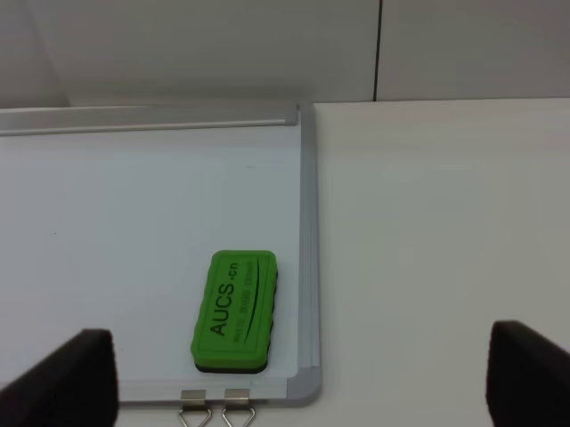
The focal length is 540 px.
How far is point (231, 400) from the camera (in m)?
0.393
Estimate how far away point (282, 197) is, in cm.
54.1
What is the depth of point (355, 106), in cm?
64.7
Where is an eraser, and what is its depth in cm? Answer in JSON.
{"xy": [236, 308], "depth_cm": 42.4}
